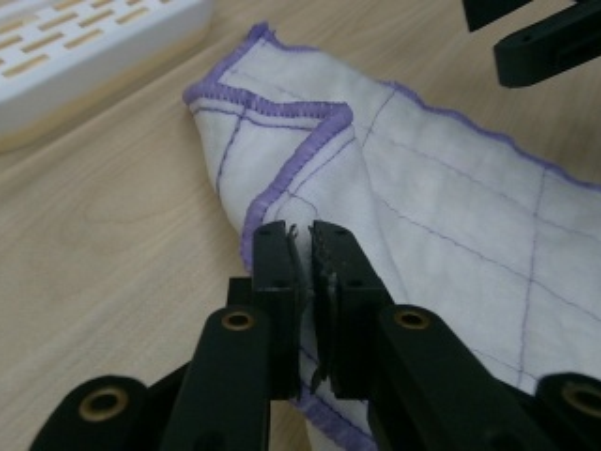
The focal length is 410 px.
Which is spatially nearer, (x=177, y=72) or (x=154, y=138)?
(x=154, y=138)

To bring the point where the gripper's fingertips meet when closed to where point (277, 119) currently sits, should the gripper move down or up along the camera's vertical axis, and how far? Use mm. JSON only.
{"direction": "up", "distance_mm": 49}

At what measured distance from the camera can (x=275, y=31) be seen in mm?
244

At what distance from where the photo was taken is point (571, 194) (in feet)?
0.751

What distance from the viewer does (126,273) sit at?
0.466ft

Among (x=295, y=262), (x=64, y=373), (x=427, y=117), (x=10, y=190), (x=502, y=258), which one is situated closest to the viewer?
(x=295, y=262)

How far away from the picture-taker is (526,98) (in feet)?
0.904

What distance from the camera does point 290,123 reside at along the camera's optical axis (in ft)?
0.533

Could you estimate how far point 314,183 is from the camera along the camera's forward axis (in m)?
0.126

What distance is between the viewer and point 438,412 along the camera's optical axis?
5.3 centimetres

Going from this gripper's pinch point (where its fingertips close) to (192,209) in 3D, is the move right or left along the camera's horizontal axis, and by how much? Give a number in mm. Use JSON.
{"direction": "left", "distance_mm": 45}

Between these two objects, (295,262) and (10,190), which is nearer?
(295,262)

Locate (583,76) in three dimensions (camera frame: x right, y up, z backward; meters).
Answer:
(0.203, 0.108, -0.310)

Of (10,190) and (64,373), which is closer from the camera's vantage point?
(64,373)

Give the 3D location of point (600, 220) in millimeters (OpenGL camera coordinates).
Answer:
(153, 2, -221)

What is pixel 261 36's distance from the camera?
0.238 m

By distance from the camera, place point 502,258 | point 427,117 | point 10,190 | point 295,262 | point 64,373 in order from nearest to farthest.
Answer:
point 295,262
point 64,373
point 10,190
point 502,258
point 427,117

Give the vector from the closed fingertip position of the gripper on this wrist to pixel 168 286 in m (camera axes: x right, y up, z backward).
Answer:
(-0.049, -0.016, -0.031)

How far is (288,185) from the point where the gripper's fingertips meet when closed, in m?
0.021

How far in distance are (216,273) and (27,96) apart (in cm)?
10.0

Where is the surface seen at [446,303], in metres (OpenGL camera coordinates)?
(0.058, -0.031, -0.169)

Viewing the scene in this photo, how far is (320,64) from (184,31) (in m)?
0.076

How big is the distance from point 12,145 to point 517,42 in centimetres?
21.0

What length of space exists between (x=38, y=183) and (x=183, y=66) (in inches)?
3.86

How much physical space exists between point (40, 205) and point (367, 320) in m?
0.134

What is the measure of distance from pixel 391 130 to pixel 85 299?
0.168 metres

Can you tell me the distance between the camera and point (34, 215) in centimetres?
14.5
